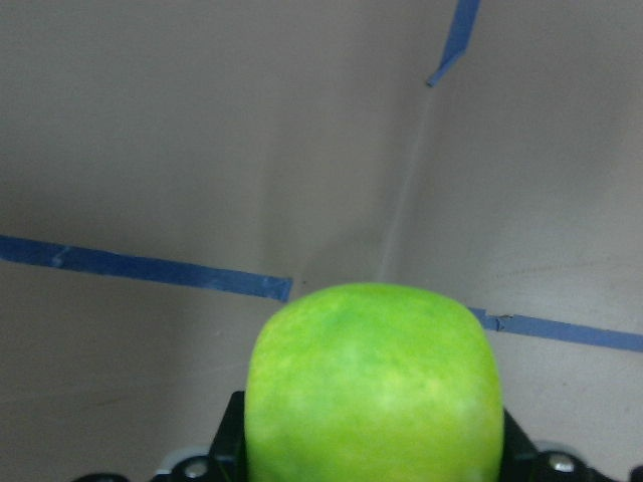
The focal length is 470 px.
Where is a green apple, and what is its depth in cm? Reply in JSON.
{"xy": [374, 387], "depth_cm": 12.5}
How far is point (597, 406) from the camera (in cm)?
25.8
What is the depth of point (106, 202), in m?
0.184
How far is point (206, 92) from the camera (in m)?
0.182
